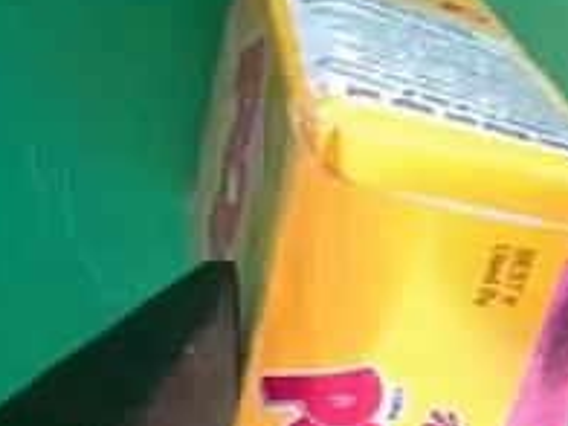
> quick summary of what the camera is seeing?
A close-up of a yellow-orange packaged box with printed text and a big pink letter P, against a green surface, with a dark gripper finger at the lower left.
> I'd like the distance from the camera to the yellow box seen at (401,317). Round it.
About 4 in
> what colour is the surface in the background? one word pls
Green
